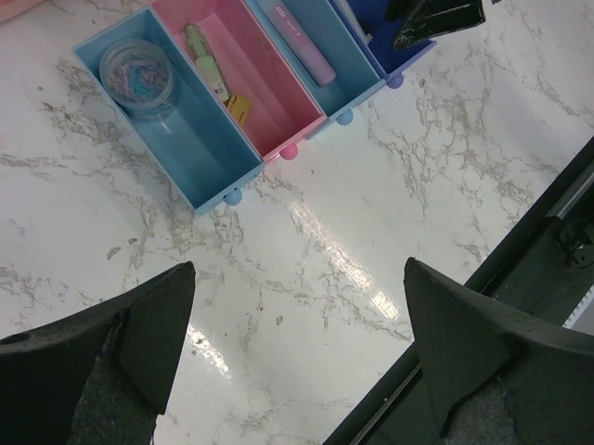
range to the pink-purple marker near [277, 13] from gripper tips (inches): 14
